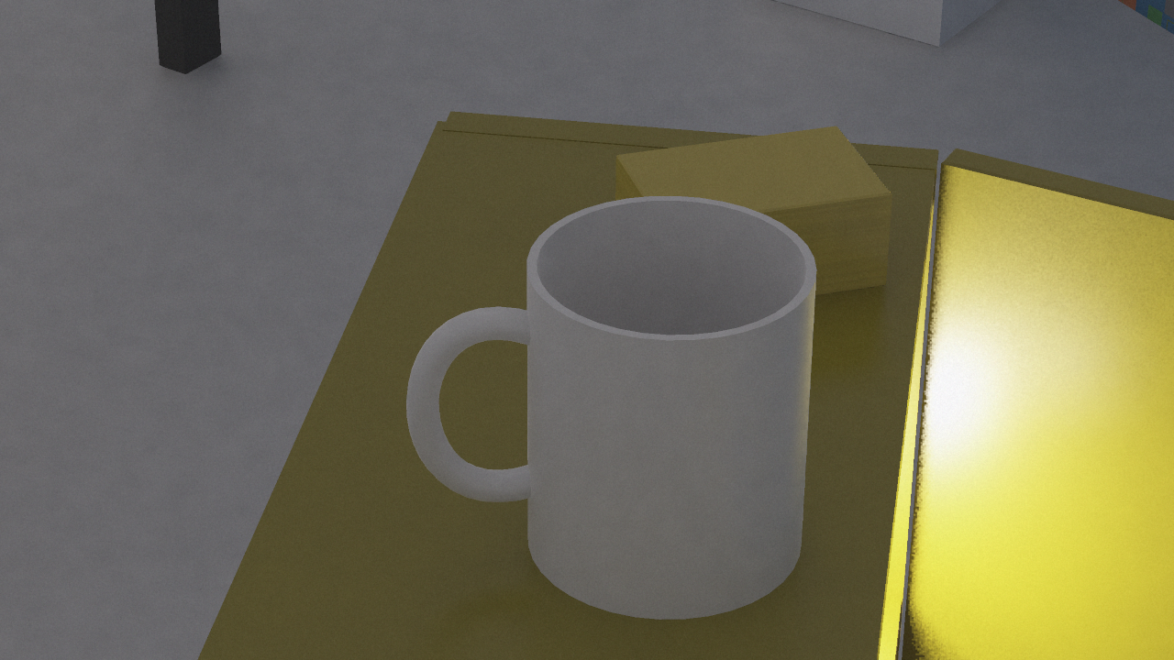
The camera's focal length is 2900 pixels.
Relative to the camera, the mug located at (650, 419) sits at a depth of 83.6 centimetres.
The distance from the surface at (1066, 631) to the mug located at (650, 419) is 42.0 centimetres.
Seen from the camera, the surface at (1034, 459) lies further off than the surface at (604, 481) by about 31.8 centimetres.
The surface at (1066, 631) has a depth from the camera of 120.2 centimetres.
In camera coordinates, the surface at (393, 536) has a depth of 90.8 centimetres.
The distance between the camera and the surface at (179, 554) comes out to 313.8 centimetres.
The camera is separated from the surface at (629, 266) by 90.2 centimetres.
